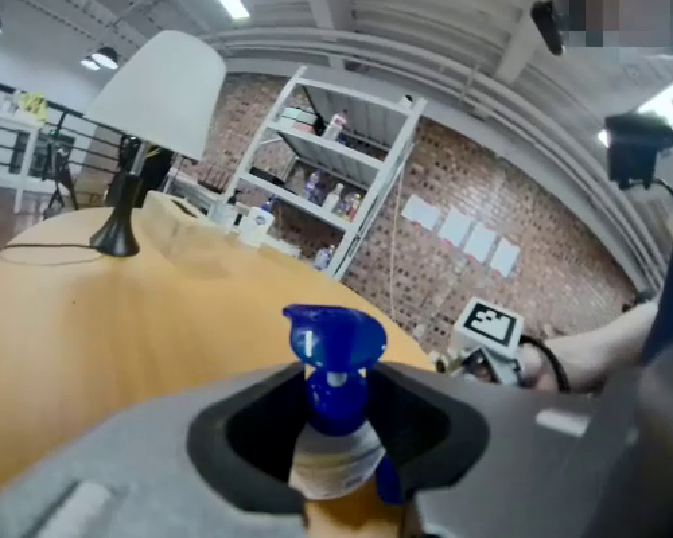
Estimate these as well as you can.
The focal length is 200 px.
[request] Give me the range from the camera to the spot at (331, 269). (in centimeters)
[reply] 118.8 cm
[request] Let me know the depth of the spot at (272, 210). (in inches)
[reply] 73.8 in
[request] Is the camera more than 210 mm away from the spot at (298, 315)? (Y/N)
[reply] N
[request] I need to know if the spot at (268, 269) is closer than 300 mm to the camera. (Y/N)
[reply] N
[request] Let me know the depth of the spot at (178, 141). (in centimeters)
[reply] 21.1 cm
